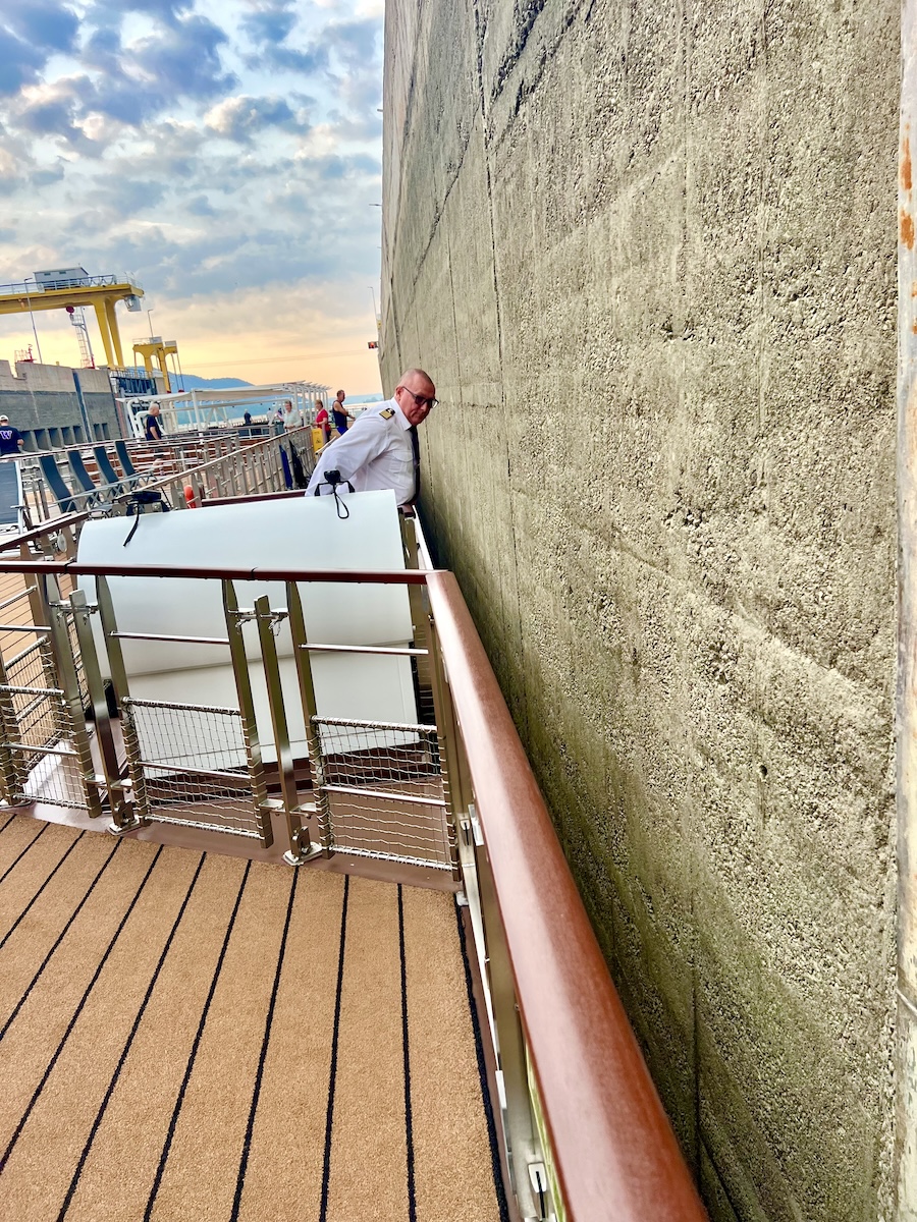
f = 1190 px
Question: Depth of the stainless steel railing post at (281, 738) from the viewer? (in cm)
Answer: 381.8

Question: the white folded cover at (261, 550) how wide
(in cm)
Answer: 134.7

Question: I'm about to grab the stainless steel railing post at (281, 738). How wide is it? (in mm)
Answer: 48

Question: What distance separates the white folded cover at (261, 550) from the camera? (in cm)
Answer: 486.0

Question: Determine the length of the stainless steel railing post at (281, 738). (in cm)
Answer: 87.1

